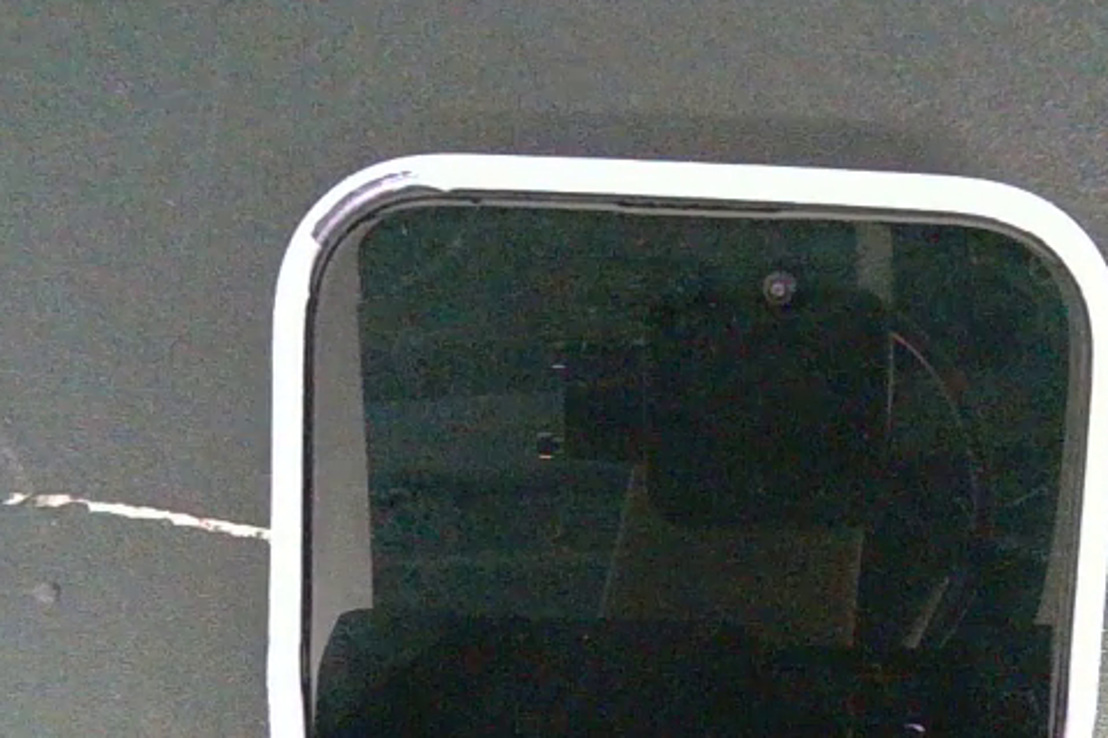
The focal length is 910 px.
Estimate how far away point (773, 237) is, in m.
0.08
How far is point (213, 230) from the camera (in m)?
0.09
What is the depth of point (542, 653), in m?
0.09
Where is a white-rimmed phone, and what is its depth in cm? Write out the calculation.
Location: (695, 477)
Endpoints: (271, 594), (1101, 612)
Size in the image = sqrt((1101 - 271)^2 + (612 - 594)^2) = 830 px
Real size ≈ 7.9 cm
Depth = focal length * real size / size in the image = 910 * 7.9 / 830 = 8.7 cm
